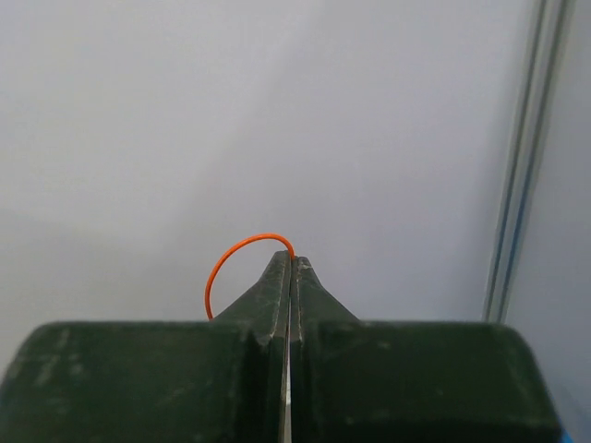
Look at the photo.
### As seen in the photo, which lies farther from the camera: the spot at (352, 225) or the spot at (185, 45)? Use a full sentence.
In terms of distance to the camera, between the spot at (352, 225) and the spot at (185, 45) the larger belongs to the spot at (352, 225).

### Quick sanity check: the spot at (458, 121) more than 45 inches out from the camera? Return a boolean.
False

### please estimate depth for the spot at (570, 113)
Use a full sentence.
The distance from the camera to the spot at (570, 113) is 17.7 inches.

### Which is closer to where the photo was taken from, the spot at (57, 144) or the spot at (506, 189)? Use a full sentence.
From the camera's viewpoint, the closer of the spot at (57, 144) and the spot at (506, 189) is the spot at (57, 144).

